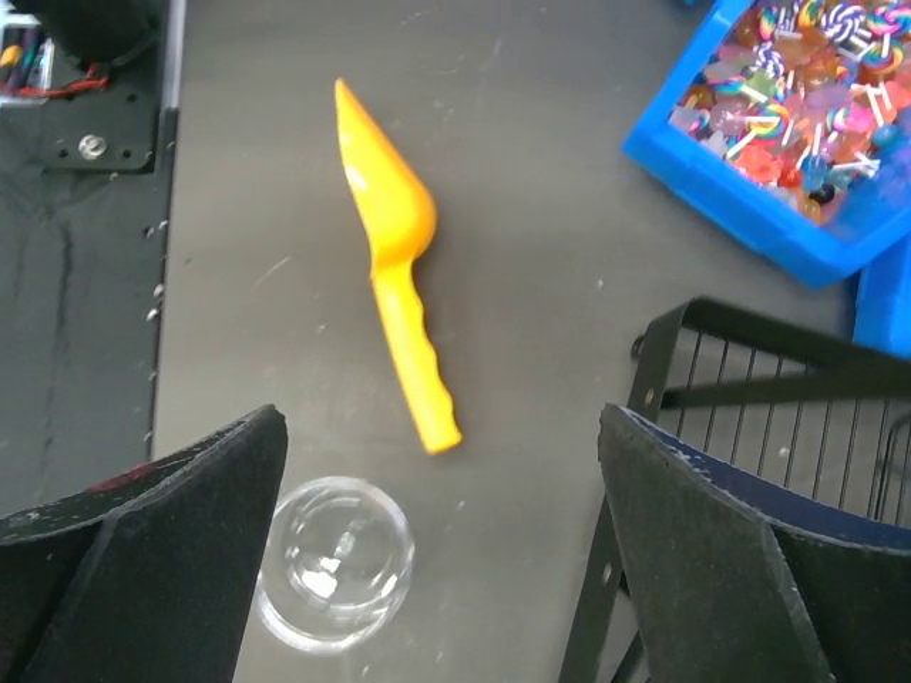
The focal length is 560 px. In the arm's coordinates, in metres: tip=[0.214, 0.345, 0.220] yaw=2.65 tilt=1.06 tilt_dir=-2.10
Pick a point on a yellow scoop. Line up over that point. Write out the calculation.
Yellow scoop: pixel (396, 209)
Going straight down, the gripper lands at: (424, 437)
Offset right in the image ≈ -0.017 m
Offset up in the image ≈ 0.128 m
Image right, in the arm's axes = (cos(yaw), sin(yaw)) = (cos(2.65), sin(2.65)) = (-0.882, 0.472)
Image up, in the arm's axes = (-sin(yaw), cos(yaw)) = (-0.472, -0.882)
Move = offset right · image right + offset up · image up = -0.017 · (-0.882, 0.472) + 0.128 · (-0.472, -0.882) = (-0.045, -0.121) m
Goal = tip + move = (0.214, 0.345) + (-0.045, -0.121) = (0.169, 0.224) m
Length of the move = √((-0.045)² + (-0.121)²) = 0.129 m
Lined up to begin with (within 0.02 m)? 0.129 ≥ 0.02, so no
